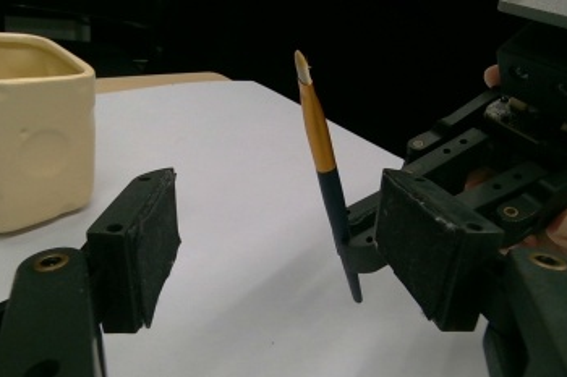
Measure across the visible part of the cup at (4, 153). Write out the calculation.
True span ≈ 13.5 cm
Edges: (4, 33), (4, 232)
Apparent span = 232 - 33 = 199 px
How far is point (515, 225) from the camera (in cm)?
14.0
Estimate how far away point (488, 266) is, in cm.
7.5
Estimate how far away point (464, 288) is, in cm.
7.7
